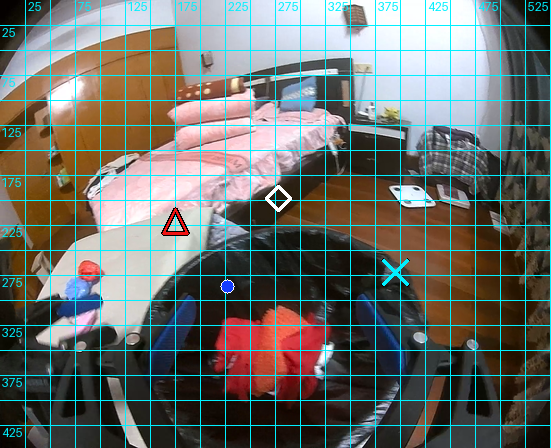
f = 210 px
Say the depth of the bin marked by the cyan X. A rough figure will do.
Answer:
22 cm.
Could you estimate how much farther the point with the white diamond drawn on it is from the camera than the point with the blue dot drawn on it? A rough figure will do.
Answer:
85 cm.
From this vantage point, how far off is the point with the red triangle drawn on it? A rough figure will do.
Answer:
46 cm.
